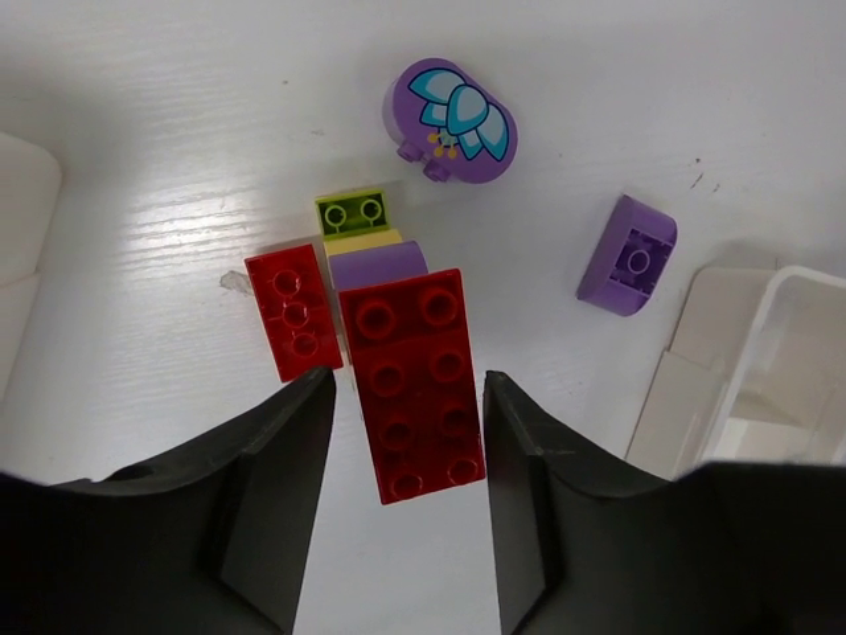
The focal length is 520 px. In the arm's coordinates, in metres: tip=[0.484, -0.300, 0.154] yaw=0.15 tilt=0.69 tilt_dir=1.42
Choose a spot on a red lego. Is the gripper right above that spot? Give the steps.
Red lego: pixel (286, 278)
Spot straight below the gripper: (401, 380)
Error right in the picture ≈ -0.032 m
Error up in the picture ≈ 0.015 m
Picture right, in the arm's axes = (cos(yaw), sin(yaw)) = (cos(0.15), sin(0.15)) = (0.989, 0.149)
Picture up, in the arm's axes = (-sin(yaw), cos(yaw)) = (-0.149, 0.989)
Move = error right × picture right + error up × picture up = -0.032 × (0.989, 0.149) + 0.015 × (-0.149, 0.989) = (-0.034, 0.010) m
New position = tip + move = (0.484, -0.300) + (-0.034, 0.010) = (0.450, -0.290) m
Distance to move = √((-0.034)² + 0.010²) = 0.035 m
Lined up (within 0.02 m)? 0.035 ≥ 0.02, so no
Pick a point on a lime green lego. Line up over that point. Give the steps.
Lime green lego: pixel (357, 212)
Spot straight below the gripper: (401, 380)
Error right in the picture ≈ 0.002 m
Error up in the picture ≈ 0.045 m
Picture right, in the arm's axes = (cos(yaw), sin(yaw)) = (cos(0.15), sin(0.15)) = (0.989, 0.149)
Picture up, in the arm's axes = (-sin(yaw), cos(yaw)) = (-0.149, 0.989)
Move = error right × picture right + error up × picture up = 0.002 × (0.989, 0.149) + 0.045 × (-0.149, 0.989) = (-0.005, 0.045) m
New position = tip + move = (0.484, -0.300) + (-0.005, 0.045) = (0.479, -0.255) m
Distance to move = √((-0.005)² + 0.045²) = 0.045 m
Lined up before moving (within 0.02 m)? 0.045 ≥ 0.02, so no
